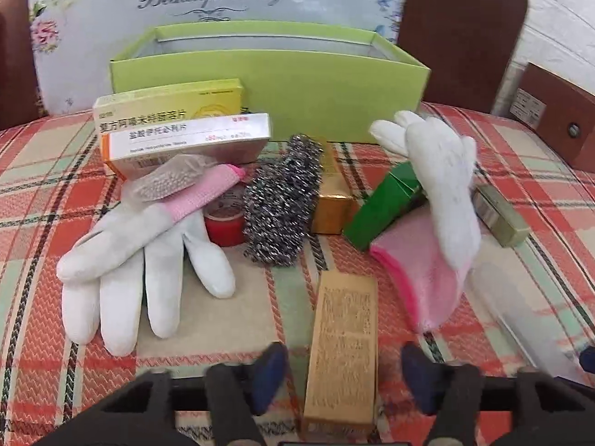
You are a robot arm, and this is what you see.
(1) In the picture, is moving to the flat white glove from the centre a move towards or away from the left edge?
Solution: towards
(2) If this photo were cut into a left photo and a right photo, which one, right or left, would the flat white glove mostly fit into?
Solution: left
